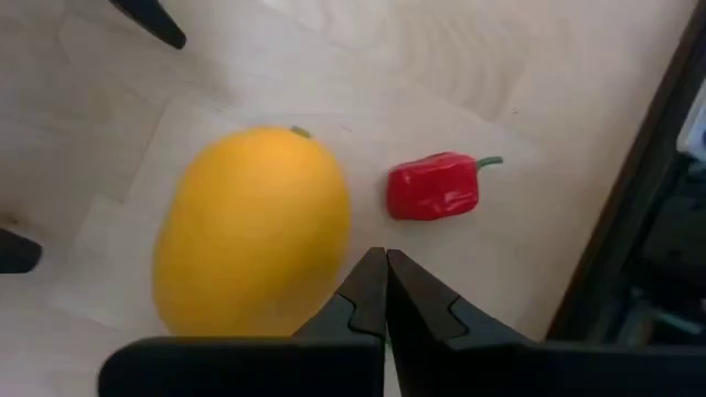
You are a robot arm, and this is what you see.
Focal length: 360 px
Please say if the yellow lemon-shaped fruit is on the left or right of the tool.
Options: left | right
left
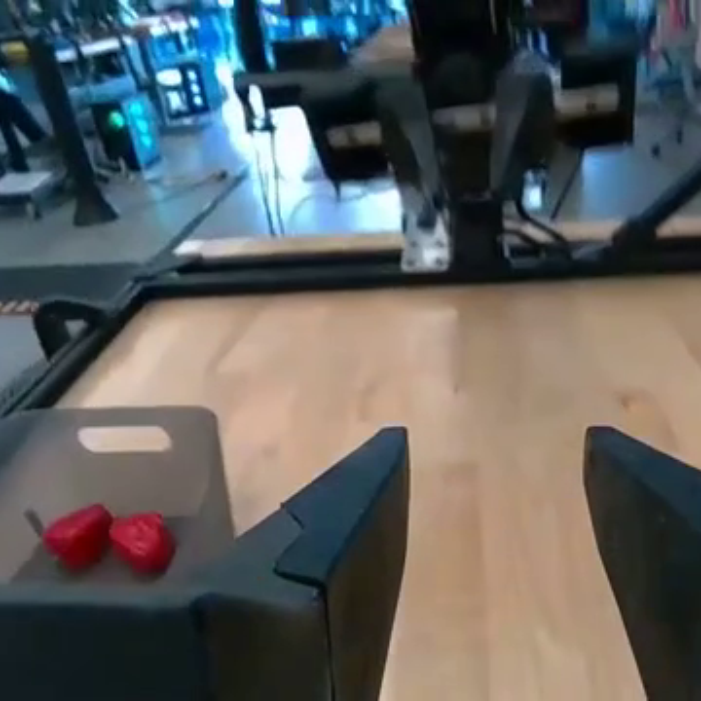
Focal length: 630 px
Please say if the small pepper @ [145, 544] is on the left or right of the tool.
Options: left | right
left
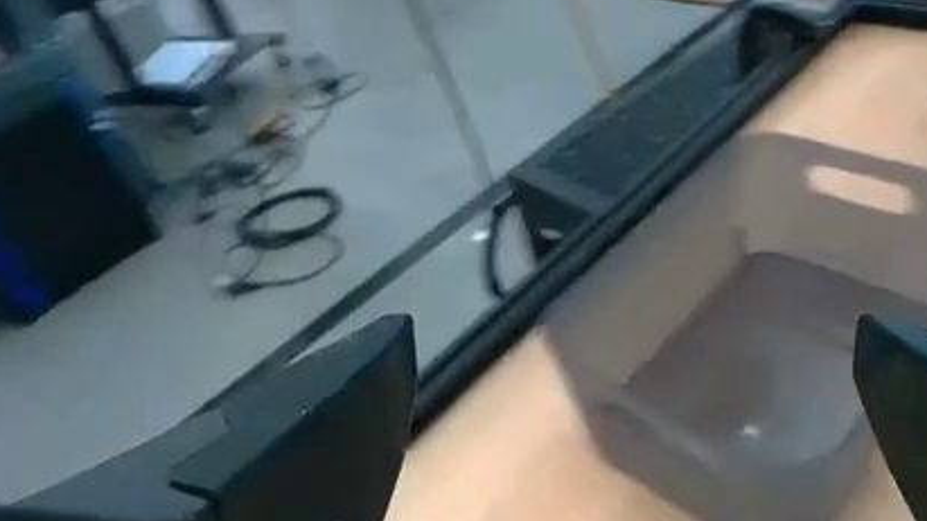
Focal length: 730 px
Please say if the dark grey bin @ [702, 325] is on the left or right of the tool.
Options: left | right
right
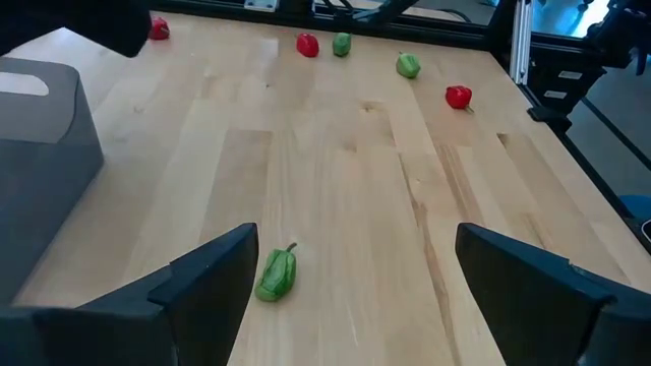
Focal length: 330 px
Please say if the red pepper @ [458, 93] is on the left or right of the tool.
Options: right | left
right
